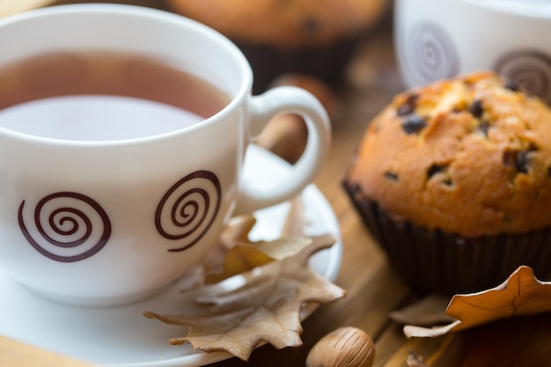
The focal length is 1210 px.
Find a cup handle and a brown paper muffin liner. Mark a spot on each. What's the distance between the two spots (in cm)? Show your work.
Cup handle: at (308, 157), depth ≈ 38.2 cm
Brown paper muffin liner: at (298, 62), depth ≈ 49.2 cm
Difference in the image plane ≈ 4.1 cm
Depth difference = 49.2 − 38.2 = 11.0 cm
Total distance = √(difference in the image plane² + depth difference²) = √(4.1² + 11.0²) = 11.7 cm
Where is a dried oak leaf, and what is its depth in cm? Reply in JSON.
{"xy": [255, 305], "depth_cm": 35.7}
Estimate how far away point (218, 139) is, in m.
0.340
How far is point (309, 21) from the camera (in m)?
0.479
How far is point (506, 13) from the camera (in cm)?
41.9
